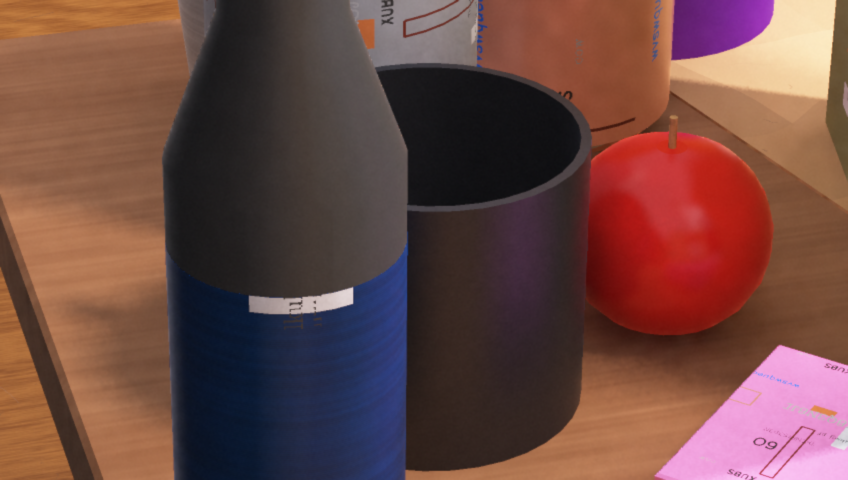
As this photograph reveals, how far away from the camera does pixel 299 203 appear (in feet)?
2.284

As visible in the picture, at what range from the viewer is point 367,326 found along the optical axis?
2.365 feet

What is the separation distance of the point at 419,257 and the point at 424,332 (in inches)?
0.95

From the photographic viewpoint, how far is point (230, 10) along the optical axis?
692 mm

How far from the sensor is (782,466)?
2.638 feet

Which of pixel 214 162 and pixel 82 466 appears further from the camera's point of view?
pixel 82 466

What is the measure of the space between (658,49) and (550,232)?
7.96 inches

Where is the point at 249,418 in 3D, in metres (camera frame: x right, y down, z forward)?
(-0.043, 0.044, 0.726)

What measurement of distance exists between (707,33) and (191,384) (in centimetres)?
39.8

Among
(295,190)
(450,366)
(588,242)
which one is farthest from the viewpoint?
(588,242)

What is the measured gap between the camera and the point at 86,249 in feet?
3.142

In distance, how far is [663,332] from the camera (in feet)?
2.954

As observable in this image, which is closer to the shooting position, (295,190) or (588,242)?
(295,190)

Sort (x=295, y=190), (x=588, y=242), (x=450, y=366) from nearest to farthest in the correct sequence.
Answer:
(x=295, y=190) → (x=450, y=366) → (x=588, y=242)

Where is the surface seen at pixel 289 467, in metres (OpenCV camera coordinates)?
(-0.033, 0.056, 0.732)

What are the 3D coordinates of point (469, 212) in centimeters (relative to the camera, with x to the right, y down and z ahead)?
(1.2, -0.8, 80.8)

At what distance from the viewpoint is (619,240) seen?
34.73 inches

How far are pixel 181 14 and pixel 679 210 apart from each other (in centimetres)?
23.5

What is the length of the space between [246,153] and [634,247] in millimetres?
214

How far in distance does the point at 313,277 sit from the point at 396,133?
0.041m

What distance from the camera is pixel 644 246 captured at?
34.61 inches

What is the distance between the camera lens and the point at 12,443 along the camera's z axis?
5.185 ft

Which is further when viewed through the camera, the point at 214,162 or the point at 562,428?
the point at 562,428
